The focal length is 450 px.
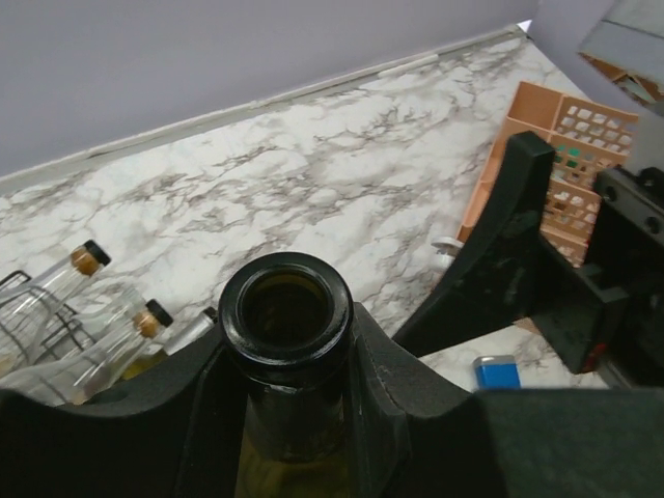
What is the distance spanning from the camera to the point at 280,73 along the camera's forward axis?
0.733 metres

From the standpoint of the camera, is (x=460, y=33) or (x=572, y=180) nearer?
(x=572, y=180)

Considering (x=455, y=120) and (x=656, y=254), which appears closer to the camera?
(x=656, y=254)

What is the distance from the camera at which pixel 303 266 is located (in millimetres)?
114

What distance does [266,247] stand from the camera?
23.89 inches

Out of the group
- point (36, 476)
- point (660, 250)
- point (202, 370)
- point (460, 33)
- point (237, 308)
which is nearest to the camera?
point (36, 476)

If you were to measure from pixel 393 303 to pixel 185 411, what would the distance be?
0.513 meters

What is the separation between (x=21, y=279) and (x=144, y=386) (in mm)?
442

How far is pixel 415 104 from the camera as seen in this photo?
75.1 cm

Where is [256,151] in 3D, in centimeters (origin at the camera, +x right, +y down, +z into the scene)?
(-11.6, -14.9, 69.0)

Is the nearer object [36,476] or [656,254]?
[36,476]

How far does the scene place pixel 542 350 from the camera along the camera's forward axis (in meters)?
0.547

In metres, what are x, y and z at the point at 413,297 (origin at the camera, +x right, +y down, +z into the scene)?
(0.104, 0.062, 0.577)

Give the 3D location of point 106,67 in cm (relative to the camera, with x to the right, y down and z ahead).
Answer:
(-30.9, -24.7, 60.3)

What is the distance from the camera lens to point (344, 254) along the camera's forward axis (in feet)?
1.982

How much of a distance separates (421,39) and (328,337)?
2.685 feet

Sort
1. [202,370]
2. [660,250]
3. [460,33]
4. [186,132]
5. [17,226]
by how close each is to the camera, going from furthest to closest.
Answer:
[460,33]
[186,132]
[17,226]
[660,250]
[202,370]

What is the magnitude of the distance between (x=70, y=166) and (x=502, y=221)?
67.9 centimetres

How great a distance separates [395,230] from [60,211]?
1.562 feet

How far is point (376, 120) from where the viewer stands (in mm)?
730

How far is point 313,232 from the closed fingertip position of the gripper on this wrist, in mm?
474

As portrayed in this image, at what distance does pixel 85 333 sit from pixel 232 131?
36.9 cm

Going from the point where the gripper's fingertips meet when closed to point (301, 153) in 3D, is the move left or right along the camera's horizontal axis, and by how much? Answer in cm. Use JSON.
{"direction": "left", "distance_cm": 3.6}

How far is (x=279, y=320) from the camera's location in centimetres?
12.3

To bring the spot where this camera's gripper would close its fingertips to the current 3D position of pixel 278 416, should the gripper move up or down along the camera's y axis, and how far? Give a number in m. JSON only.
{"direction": "down", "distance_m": 0.024}

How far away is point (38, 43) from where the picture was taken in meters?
0.539

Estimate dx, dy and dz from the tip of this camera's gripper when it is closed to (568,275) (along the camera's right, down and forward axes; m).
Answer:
(0.112, -0.009, 0.044)
